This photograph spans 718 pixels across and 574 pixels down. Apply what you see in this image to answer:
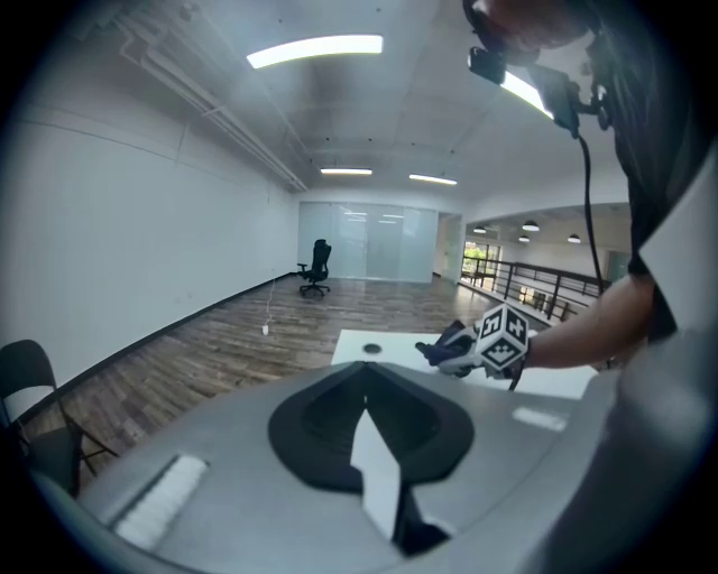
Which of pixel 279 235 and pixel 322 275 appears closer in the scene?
pixel 322 275

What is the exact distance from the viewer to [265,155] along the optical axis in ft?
7.626

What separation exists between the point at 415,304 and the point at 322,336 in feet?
6.127

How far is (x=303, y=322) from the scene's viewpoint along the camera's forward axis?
2148 mm

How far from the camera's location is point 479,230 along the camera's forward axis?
4.464 metres

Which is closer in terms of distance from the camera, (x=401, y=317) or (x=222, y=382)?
(x=222, y=382)

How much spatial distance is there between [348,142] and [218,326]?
4.402 m

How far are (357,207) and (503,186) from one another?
12.228 ft

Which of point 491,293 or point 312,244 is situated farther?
point 312,244

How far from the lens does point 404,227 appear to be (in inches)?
178.90

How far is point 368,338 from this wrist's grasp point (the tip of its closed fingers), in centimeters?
48.5

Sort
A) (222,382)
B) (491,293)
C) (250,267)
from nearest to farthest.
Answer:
(222,382)
(250,267)
(491,293)

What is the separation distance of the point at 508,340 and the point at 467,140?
442.3 centimetres

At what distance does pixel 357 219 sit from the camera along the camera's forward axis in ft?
14.853

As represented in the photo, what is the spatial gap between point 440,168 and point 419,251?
7.903 feet

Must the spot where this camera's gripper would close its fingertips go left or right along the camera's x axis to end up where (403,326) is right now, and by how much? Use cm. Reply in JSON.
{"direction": "right", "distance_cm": 58.7}

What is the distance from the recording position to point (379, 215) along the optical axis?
450.0 cm

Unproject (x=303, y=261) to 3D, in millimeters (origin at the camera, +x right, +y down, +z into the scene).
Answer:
(-1611, -569, 4771)

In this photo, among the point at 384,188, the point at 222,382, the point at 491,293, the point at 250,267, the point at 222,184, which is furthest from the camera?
the point at 384,188

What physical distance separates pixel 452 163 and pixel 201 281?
18.475 ft

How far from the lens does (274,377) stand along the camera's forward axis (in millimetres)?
1202

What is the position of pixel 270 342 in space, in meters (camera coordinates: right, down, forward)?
(-0.945, 0.661, 1.644)

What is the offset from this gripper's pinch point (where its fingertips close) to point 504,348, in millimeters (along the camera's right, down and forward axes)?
(227, 55, 104)

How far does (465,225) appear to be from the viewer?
14.482 ft

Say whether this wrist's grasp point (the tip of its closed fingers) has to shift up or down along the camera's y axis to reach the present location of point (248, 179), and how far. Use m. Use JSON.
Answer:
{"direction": "up", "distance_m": 1.959}

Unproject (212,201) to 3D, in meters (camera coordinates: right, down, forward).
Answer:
(-2.164, -1.187, 1.901)

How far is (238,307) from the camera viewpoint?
2.335m
